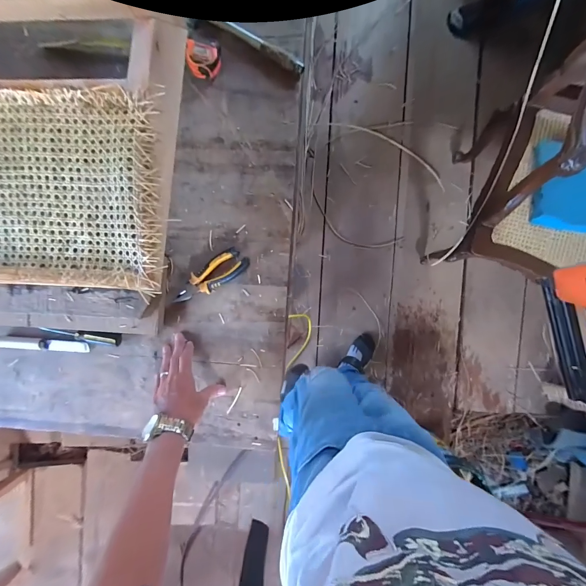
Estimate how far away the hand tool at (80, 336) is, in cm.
58.8
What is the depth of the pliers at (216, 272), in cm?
57.0
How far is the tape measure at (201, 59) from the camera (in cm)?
53.6
